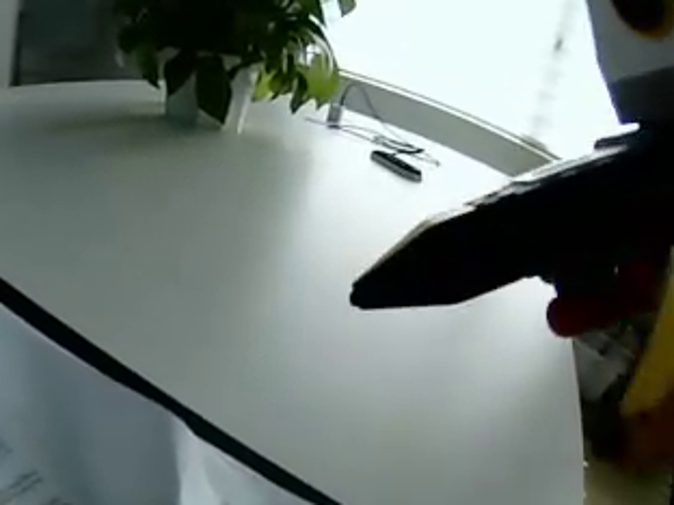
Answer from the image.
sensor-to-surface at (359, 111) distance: 225 cm
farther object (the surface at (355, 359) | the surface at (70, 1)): the surface at (70, 1)
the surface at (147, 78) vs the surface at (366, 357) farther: the surface at (147, 78)
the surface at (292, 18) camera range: 65 cm
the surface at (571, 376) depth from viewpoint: 32 cm
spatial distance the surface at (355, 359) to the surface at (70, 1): 340 cm
